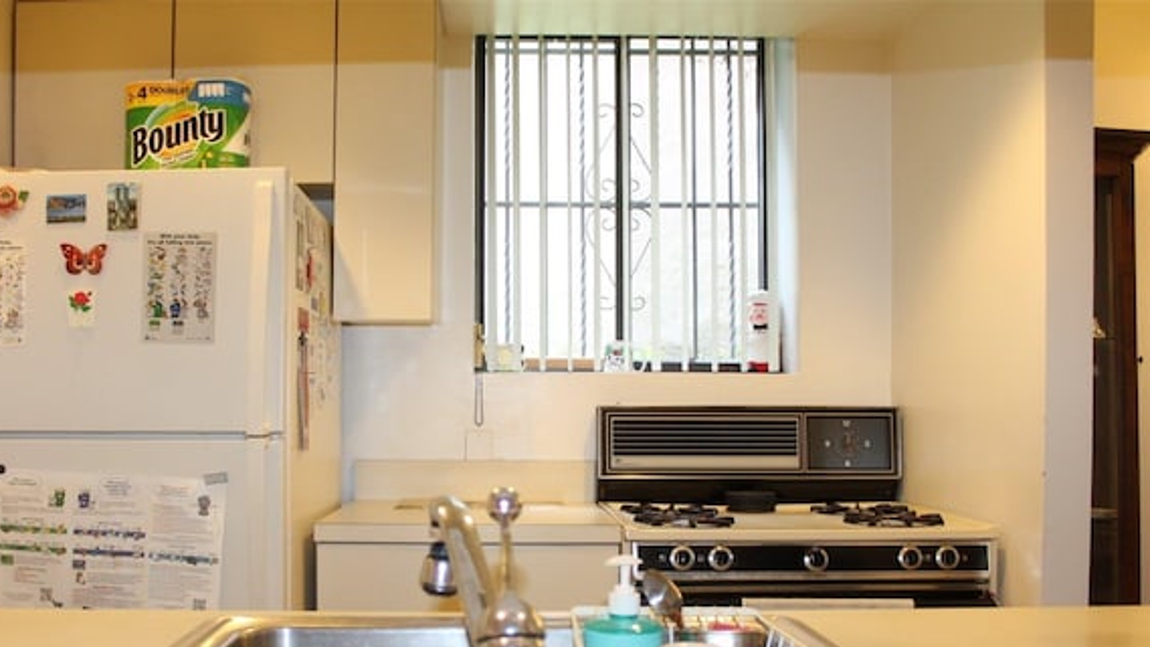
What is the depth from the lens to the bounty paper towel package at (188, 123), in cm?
231.4
